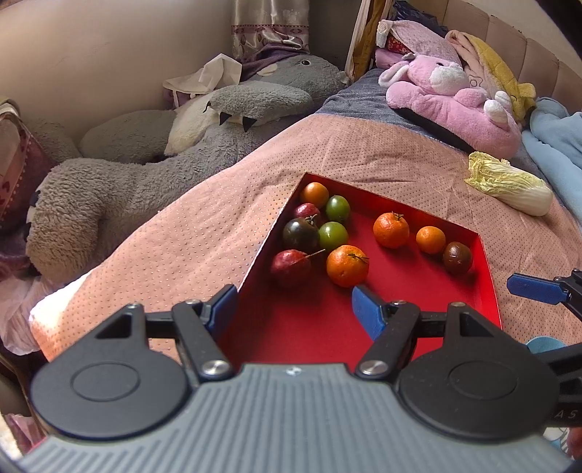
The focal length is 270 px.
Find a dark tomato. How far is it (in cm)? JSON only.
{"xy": [299, 233], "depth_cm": 23.5}
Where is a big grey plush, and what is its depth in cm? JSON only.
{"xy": [146, 175], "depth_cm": 64.1}
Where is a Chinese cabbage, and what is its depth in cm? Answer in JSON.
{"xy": [509, 187], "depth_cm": 38.0}
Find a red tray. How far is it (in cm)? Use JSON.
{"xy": [309, 328], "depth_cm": 20.7}
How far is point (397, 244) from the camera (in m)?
0.27
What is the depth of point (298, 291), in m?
0.23
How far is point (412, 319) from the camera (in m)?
0.09
